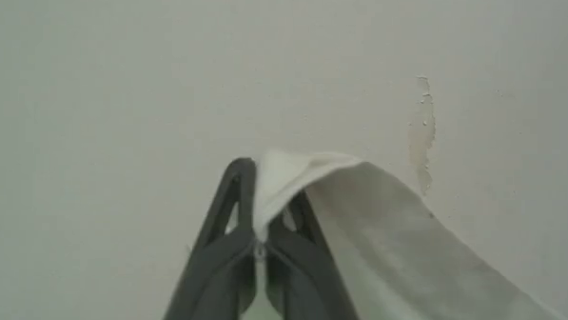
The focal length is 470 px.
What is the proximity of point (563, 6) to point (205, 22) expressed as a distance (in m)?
0.25

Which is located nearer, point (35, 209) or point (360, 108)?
point (35, 209)

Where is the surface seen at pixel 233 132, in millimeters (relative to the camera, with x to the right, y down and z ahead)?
(-30, -16, 280)

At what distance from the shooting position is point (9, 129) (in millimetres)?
251

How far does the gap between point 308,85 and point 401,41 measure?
6.9 centimetres

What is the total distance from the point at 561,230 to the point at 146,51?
30.9 centimetres

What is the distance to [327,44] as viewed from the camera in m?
0.29

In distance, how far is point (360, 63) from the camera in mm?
293

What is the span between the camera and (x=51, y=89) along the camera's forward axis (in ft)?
0.83

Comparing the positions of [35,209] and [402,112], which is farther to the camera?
[402,112]

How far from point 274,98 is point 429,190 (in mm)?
120

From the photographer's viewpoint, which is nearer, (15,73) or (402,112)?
(15,73)

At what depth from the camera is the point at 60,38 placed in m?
0.25

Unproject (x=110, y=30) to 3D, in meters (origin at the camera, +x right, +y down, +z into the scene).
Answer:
(-0.097, -0.072, 0.256)

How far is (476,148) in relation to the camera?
1.049ft

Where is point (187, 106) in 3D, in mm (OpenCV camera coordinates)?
(-56, -31, 271)

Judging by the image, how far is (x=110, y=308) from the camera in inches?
10.91

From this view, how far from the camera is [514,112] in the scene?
324mm

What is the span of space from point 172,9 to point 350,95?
11.9 cm

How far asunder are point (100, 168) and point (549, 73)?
303 millimetres

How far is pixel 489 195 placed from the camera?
1.071 ft
